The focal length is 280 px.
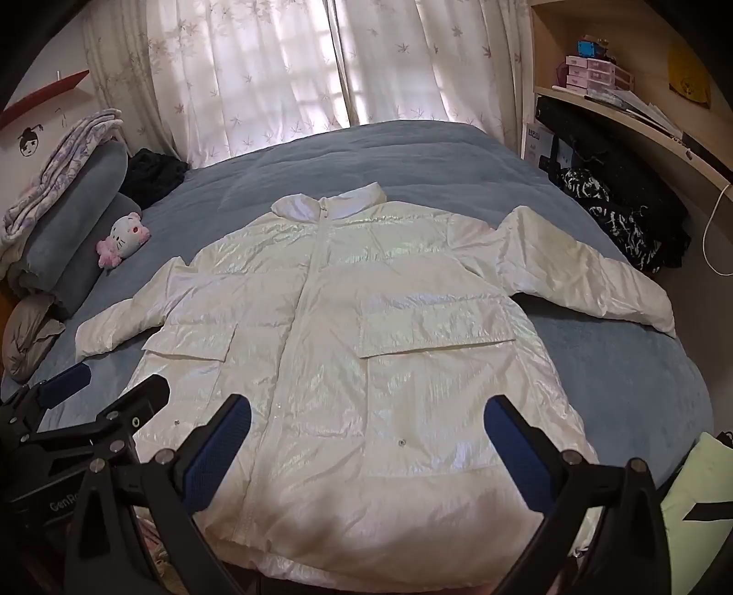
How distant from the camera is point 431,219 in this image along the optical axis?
1.583 ft

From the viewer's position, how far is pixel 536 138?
0.906 metres

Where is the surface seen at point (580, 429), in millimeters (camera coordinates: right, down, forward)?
(204, 107, 199)

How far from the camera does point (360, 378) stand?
29.8 centimetres

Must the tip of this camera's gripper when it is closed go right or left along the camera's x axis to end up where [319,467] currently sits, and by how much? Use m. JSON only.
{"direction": "left", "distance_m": 0.045}

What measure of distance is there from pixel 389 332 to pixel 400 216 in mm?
268

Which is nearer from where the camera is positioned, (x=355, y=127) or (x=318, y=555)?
(x=318, y=555)

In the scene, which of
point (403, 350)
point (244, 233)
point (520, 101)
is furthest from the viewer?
point (520, 101)

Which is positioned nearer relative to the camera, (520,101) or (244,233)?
(244,233)

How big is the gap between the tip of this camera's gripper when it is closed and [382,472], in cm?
13.4

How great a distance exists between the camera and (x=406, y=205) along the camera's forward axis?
1.698 ft

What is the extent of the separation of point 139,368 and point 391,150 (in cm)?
88.3

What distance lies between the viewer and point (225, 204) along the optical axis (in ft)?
2.414

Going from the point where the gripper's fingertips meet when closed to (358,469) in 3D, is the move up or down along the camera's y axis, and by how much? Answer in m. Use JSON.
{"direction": "down", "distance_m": 0.098}

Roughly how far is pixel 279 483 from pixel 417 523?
0.127m

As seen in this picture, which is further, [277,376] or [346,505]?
[277,376]

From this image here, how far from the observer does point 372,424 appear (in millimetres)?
260

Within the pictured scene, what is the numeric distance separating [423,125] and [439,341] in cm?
108.6

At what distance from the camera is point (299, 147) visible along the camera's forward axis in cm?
99.4

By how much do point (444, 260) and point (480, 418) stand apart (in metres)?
0.245

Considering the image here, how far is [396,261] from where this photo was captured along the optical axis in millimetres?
419

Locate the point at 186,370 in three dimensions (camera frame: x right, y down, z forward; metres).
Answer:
(-0.249, 0.073, 0.331)

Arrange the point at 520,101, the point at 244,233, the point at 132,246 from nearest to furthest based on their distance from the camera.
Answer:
the point at 244,233 < the point at 132,246 < the point at 520,101

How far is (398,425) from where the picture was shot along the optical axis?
25.4 centimetres

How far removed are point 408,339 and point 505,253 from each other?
0.622 feet

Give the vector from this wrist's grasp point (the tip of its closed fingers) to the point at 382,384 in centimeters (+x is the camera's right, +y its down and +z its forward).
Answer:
(1.5, 3.2, 16.0)

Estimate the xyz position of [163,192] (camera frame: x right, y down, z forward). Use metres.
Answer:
(-0.972, -0.600, 1.005)
